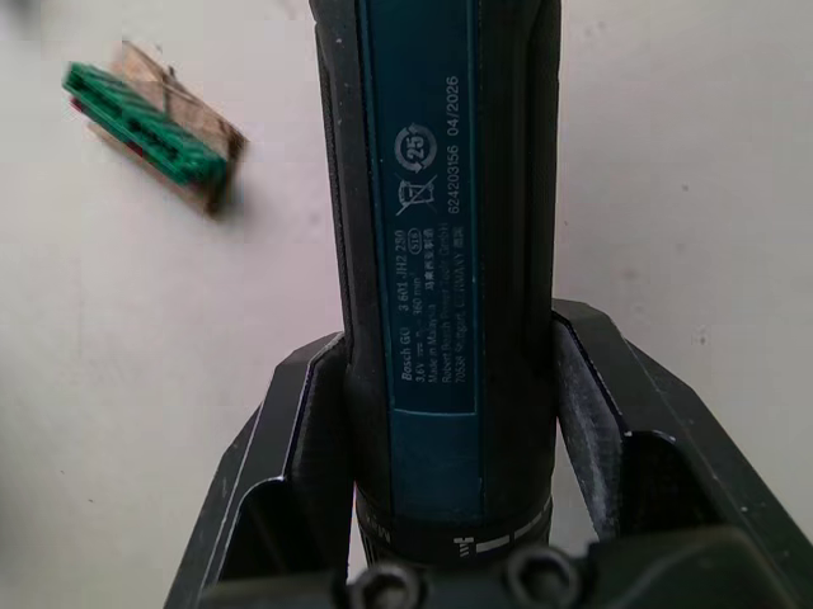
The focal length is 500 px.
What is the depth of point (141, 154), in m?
0.135
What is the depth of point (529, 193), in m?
0.069
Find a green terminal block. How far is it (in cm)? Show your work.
Position in the image: (111, 104)
Opposite edges: (68, 71), (217, 183)
Apparent size = sqrt((217 - 68)^2 + (183 - 71)^2) = 186 px
Physical size: about 4.8 cm
Depth = focal length * physical size / apparent size = 500 * 4.8 / 186 = 12.9 cm
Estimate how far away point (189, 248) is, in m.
0.145
